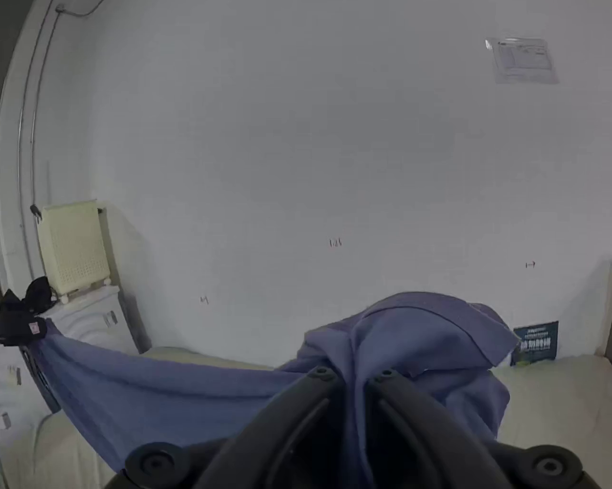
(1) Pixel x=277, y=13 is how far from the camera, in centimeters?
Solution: 76.0 cm
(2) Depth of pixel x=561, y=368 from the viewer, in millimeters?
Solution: 524 mm
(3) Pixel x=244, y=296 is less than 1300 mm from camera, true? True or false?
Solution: true
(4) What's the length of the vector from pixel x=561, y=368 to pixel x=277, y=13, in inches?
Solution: 61.8 in
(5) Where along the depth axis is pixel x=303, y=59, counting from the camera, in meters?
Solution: 0.763 m
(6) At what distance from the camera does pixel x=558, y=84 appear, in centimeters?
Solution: 45.7 cm
